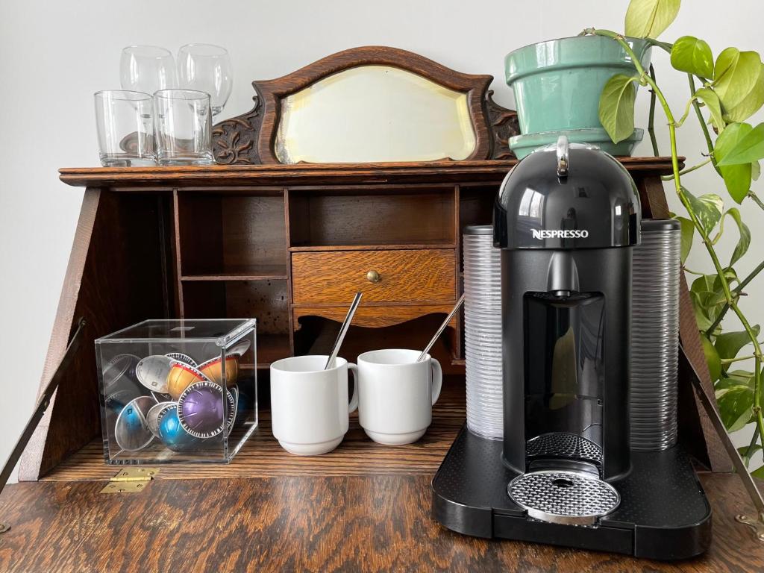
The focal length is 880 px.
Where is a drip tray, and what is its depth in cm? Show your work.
Pixel: (564, 497)
Opposite edges: (506, 490), (618, 503)
Size in the image = √((618 - 506)² + (503 - 490)²) = 113 px
Real size ≈ 8.7 cm
Depth = focal length × real size / size in the image = 880 × 8.7 / 113 = 67.8 cm
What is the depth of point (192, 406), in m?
0.810
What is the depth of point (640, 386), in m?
0.775
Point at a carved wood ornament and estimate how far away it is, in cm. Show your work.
Pixel: (269, 96)
Opposite edges: (215, 126), (512, 110)
Size in the image = √((512 - 215)² + (126 - 110)²) = 297 px
Real size ≈ 35.2 cm
Depth = focal length × real size / size in the image = 880 × 35.2 / 297 = 104.3 cm
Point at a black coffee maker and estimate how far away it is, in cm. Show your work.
Pixel: (570, 378)
Opposite edges: (558, 143), (579, 546)
Size in the image = √((579 - 558)² + (546 - 143)²) = 404 px
Real size ≈ 31.3 cm
Depth = focal length × real size / size in the image = 880 × 31.3 / 404 = 68.2 cm
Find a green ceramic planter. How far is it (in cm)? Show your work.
Pixel: (567, 80)
Opposite edges: (515, 103), (647, 43)
Size in the image = √((647 - 515)² + (103 - 43)²) = 145 px
Real size ≈ 14.5 cm
Depth = focal length × real size / size in the image = 880 × 14.5 / 145 = 88.0 cm
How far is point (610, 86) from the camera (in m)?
0.852
